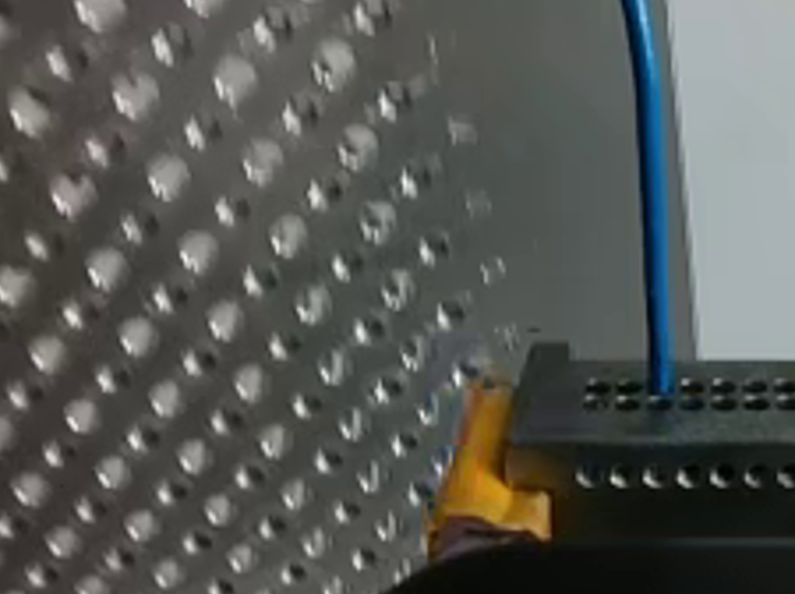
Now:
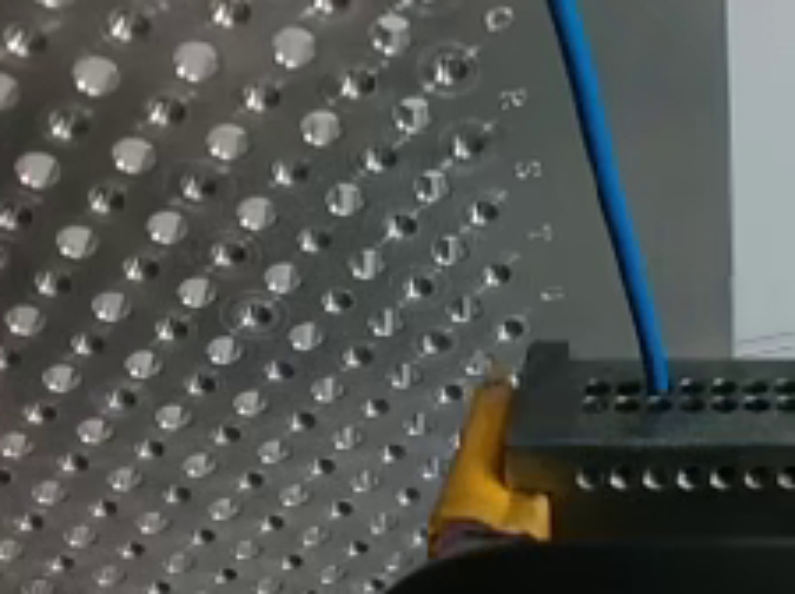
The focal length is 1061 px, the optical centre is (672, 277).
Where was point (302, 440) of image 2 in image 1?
out of view
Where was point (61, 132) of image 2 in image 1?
[167, 502]
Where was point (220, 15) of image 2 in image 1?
[299, 412]
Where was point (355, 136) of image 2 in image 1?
[400, 486]
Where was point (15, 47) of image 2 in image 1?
[137, 447]
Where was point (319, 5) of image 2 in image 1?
[377, 400]
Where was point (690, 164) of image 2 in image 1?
hidden
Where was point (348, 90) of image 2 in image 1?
[396, 454]
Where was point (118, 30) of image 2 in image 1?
[218, 429]
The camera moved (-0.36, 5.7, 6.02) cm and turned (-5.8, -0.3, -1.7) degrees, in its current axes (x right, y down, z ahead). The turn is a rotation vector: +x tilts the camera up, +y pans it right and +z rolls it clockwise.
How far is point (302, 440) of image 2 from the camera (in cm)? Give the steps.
In image 1: out of view, so can't triangulate
Depth ≈ 29.6 cm
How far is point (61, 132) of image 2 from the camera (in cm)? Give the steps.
In image 1: (167, 502)
Lens distortion: small
Corrected for the turn = (167, 502) rotated by (5.8, 0.3, 1.7) degrees = (177, 377)
Parallax in y = 377 - 132 = 245 px
Pixels from centre = 377 - 277 = 100 px
Depth = (focal length × move down - pixels from centre × move ahead) / parallax = (1061 × 5.7 - 100 × 6.02) / 245 = (6047.7 - 602) / 245 = 5445.7 / 245 = 22.2 cm
